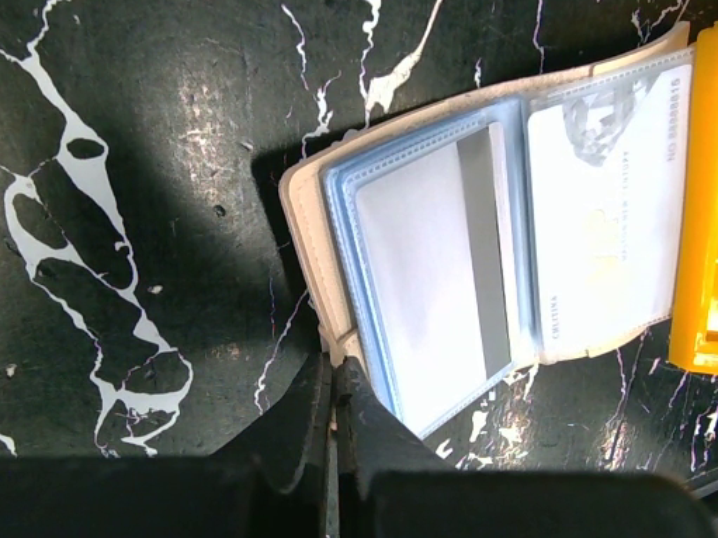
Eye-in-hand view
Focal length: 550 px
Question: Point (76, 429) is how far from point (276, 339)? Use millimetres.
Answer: 58 mm

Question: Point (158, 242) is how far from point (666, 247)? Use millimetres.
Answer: 165 mm

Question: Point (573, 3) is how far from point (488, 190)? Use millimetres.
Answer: 62 mm

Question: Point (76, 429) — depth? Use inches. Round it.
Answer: 6 in

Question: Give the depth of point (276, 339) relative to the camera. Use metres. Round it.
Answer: 0.16 m

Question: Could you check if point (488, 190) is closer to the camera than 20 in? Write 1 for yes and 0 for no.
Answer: 1

